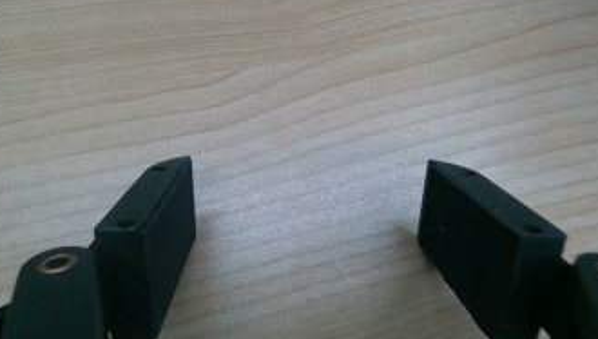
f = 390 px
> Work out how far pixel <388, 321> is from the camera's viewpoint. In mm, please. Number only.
104
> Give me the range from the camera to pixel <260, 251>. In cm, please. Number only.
10.9
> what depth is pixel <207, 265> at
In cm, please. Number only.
10.6
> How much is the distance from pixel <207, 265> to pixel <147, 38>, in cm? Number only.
8.9
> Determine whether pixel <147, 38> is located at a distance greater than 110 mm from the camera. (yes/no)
yes
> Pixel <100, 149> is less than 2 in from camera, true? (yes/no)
no
